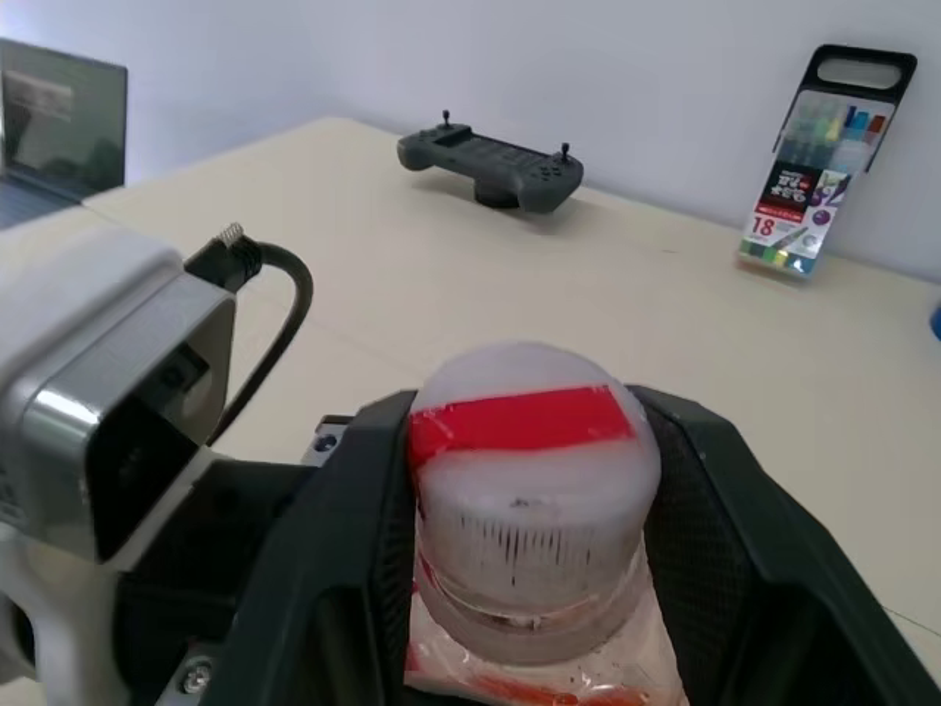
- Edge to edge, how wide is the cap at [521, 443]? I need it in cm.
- 3.0 centimetres
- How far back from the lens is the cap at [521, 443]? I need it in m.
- 0.077 metres
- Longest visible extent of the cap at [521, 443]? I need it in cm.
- 4.9 centimetres
